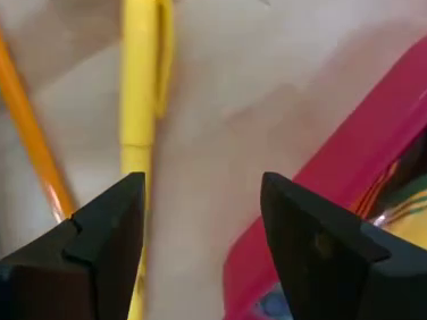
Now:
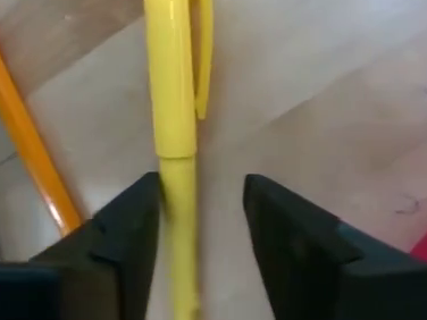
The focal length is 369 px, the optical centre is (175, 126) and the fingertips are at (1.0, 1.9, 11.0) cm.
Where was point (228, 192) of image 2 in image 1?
[180, 177]
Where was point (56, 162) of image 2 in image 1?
[52, 150]
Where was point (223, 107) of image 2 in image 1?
[181, 109]
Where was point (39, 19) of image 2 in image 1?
[45, 35]
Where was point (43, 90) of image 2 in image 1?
[46, 89]
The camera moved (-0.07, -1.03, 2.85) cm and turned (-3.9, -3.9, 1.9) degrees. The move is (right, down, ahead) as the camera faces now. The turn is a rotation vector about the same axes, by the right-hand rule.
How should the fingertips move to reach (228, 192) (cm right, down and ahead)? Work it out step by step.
In image 1: (180, 177)
Lens distortion: small
Corrected for the turn = (180, 177) rotated by (3.9, 3.9, -1.9) degrees = (206, 151)
Shift in y = 151 - 192 = -41 px
Pixels from centre = 151 - 126 = 25 px
Depth = (focal length × move down - pixels from centre × move ahead) / shift = (369 × (-1.03) - 25 × 2.85) / (-41) = (-380.07 - 71.25) / (-41) = -451.32 / (-41) = 11.0 cm
Right of the camera = (x - centre x) × depth / focal length = (228 - 175) × 11.0 / 369 = 1.6 cm
Down from the camera = (y - centre y) × depth / focal length = (192 - 126) × 11.0 / 369 = 2.0 cm
From the fingertips = (right, down, depth) - fingertips = (1.6, 2.0, 11.0) - (1.0, 1.9, 11.0) = (0.6, 0.1, 0.0) cm
If I closed now, would that point be between the fingertips? yes
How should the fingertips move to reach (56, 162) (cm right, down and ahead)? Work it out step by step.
In image 1: (52, 150)
Lens distortion: small
Corrected for the turn = (52, 150) rotated by (3.9, 3.9, -1.9) degrees = (80, 128)
Shift in y = 128 - 162 = -34 px
Pixels from centre = 128 - 126 = 2 px
Depth = (focal length × move down - pixels from centre × move ahead) / shift = (369 × (-1.03) - 2 × 2.85) / (-34) = (-380.07 - 5.7) / (-34) = -385.77 / (-34) = 11.3 cm
Right of the camera = (x - centre x) × depth / focal length = (56 - 175) × 11.3 / 369 = -3.6 cm
Down from the camera = (y - centre y) × depth / focal length = (162 - 126) × 11.3 / 369 = 1.1 cm
From the fingertips = (right, down, depth) - fingertips = (-3.6, 1.1, 11.3) - (1.0, 1.9, 11.0) = (-4.6, -0.8, 0.3) cm
If I closed now, would that point be between the fingertips? maybe
